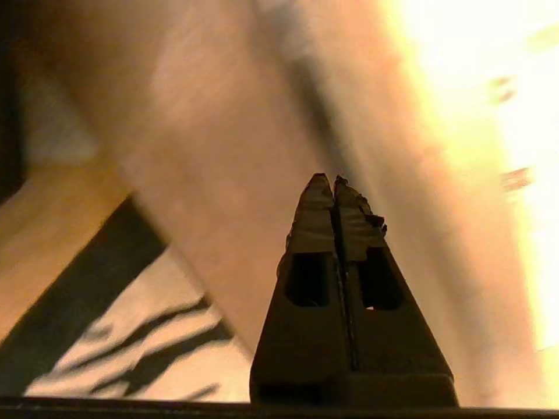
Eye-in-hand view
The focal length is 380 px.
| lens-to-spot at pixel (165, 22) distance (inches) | 17.4 |
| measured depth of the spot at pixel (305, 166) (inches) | 20.6 |
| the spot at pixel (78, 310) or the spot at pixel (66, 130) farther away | spot at pixel (78, 310) |
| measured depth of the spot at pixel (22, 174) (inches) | 19.4 |
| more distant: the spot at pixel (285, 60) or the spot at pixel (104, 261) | spot at pixel (104, 261) |
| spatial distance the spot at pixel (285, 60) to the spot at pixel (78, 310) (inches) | 18.5 |
